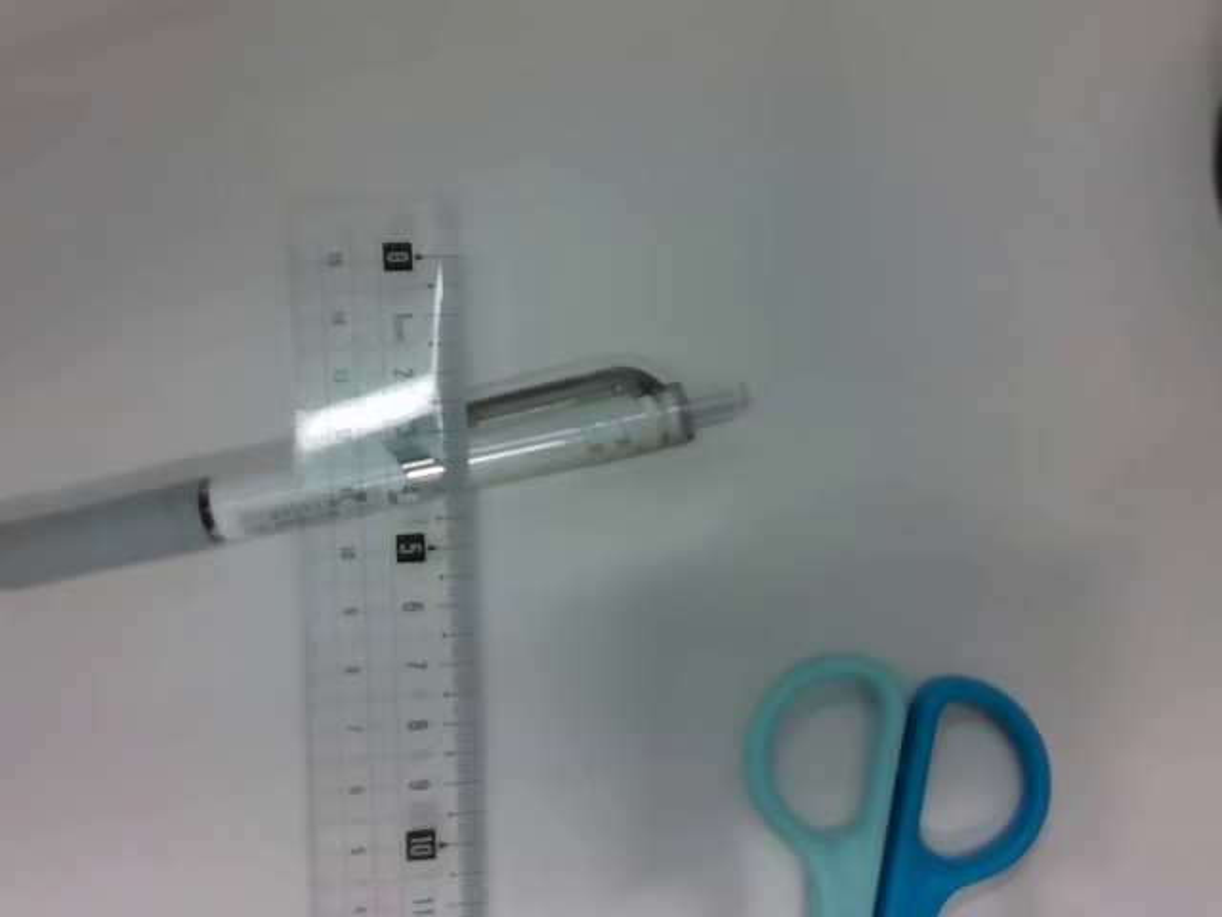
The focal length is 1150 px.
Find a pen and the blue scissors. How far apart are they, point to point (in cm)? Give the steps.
Pen: at (382, 469), depth: about 20.4 cm
Blue scissors: at (900, 767), depth: about 20.2 cm
Gap across the image: about 10.4 cm
Depth gap = 20.4 - 20.2 = 0.2 cm
Distance = sqrt(gap across the image^2 + depth gap^2) = sqrt(10.4^2 + 0.2^2) = 10.4 cm
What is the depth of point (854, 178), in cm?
21.8
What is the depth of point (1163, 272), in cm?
21.7
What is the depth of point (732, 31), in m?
0.22
